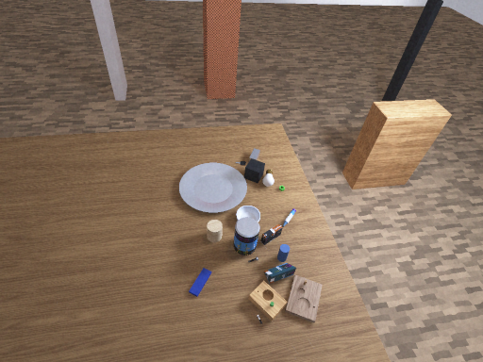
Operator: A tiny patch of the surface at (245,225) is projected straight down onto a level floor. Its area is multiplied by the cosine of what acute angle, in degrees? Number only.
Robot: 0
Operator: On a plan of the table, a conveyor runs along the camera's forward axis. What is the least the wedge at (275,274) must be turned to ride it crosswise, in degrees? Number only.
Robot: 22
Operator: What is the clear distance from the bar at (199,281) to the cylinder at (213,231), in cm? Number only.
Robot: 10
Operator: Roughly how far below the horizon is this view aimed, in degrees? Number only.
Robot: 46
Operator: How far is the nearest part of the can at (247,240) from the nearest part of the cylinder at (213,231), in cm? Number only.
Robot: 4
